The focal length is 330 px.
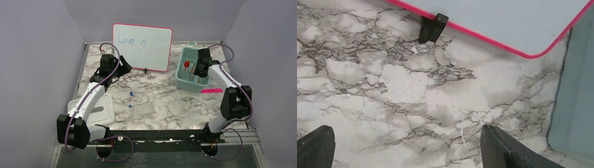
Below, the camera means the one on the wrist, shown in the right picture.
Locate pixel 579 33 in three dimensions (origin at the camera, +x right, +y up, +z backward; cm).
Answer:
(20.1, 7.6, -50.3)

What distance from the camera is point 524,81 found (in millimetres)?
462

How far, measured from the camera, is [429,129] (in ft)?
1.219

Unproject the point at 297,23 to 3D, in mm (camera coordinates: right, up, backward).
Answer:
(-139, 57, -297)

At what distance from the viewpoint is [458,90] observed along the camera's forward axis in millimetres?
397

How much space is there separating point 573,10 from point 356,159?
0.965ft

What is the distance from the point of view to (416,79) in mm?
366

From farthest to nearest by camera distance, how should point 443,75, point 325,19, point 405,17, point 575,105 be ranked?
point 575,105 → point 443,75 → point 405,17 → point 325,19

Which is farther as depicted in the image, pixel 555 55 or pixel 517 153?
pixel 555 55

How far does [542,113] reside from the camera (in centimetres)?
48.0

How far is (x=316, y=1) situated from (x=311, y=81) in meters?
0.079

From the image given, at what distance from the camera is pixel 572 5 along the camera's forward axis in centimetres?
38.2

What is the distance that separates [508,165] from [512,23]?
0.969 ft

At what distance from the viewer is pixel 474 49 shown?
1.361ft

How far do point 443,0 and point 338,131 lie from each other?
170 millimetres

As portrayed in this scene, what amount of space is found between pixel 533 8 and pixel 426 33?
124mm

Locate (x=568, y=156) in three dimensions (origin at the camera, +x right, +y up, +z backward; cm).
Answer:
(18.6, -11.1, -50.6)

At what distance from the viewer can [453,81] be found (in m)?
0.394

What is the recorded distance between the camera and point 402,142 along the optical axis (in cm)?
35.1

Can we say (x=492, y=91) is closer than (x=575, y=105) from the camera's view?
Yes

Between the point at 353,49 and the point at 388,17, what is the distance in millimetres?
54

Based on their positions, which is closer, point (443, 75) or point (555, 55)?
point (443, 75)

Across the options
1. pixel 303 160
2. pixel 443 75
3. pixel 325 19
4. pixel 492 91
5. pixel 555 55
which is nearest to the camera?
pixel 303 160
